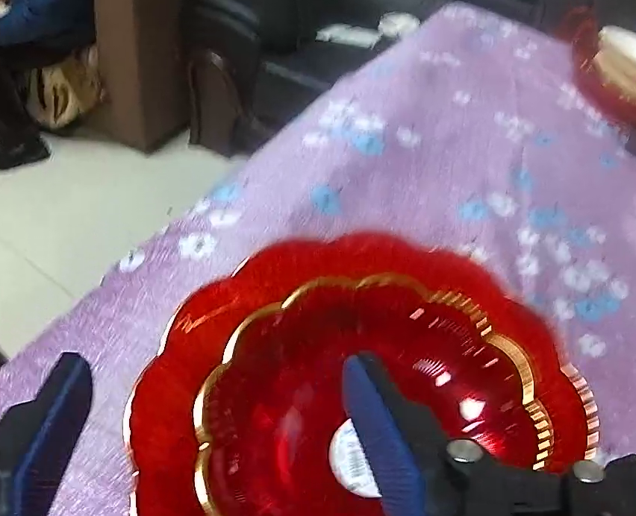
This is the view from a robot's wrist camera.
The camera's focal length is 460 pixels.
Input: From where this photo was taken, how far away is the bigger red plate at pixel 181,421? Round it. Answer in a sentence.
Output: The bigger red plate at pixel 181,421 has a depth from the camera of 0.16m.
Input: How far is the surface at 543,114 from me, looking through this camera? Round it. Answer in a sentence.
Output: Judging by eye, the surface at 543,114 is 0.45m from the camera.
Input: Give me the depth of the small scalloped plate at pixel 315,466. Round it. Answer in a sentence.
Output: The depth of the small scalloped plate at pixel 315,466 is 0.19m.
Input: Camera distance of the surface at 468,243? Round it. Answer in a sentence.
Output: From the viewpoint of this photo, the surface at 468,243 is 0.30m away.
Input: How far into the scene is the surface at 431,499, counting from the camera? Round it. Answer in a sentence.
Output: Judging by eye, the surface at 431,499 is 0.07m from the camera.
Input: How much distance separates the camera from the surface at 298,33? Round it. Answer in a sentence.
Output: Seen from the camera, the surface at 298,33 lies at a depth of 1.24m.
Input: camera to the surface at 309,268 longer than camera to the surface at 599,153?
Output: No.
